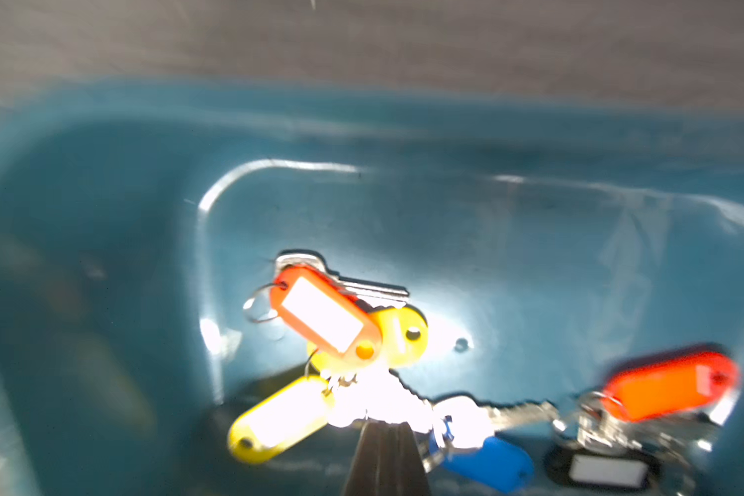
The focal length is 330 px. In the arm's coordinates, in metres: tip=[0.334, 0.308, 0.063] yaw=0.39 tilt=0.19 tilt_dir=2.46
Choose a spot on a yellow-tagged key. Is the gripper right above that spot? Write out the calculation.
Yellow-tagged key: at (290, 415)
Spot straight below the gripper: (410, 345)
Gap right in the picture ≈ -0.050 m
Gap up in the picture ≈ -0.030 m
Picture right, in the arm's axes = (cos(yaw), sin(yaw)) = (cos(0.39), sin(0.39)) = (0.925, 0.380)
Picture up, in the arm's axes = (-sin(yaw), cos(yaw)) = (-0.380, 0.925)
Move = gap right * picture right + gap up * picture up = -0.050 * (0.925, 0.380) + (-0.030) * (-0.380, 0.925) = (-0.035, -0.047) m
Target = tip + move = (0.334, 0.308) + (-0.035, -0.047) = (0.299, 0.261) m
Length of the move = sqrt((-0.035)^2 + (-0.047)^2) = 0.059 m
Lined up (within 0.02 m)? 0.059 >= 0.02, so no
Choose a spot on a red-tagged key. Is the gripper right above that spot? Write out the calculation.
Red-tagged key: at (678, 384)
Spot straight below the gripper: (410, 345)
Gap right in the picture ≈ 0.106 m
Gap up in the picture ≈ -0.009 m
Picture right, in the arm's axes = (cos(yaw), sin(yaw)) = (cos(0.39), sin(0.39)) = (0.925, 0.380)
Picture up, in the arm's axes = (-sin(yaw), cos(yaw)) = (-0.380, 0.925)
Move = gap right * picture right + gap up * picture up = 0.106 * (0.925, 0.380) + (-0.009) * (-0.380, 0.925) = (0.101, 0.032) m
Target = tip + move = (0.334, 0.308) + (0.101, 0.032) = (0.435, 0.340) m
Length of the move = sqrt(0.101^2 + 0.032^2) = 0.106 m
Lined up (within 0.02 m)? 0.106 >= 0.02, so no
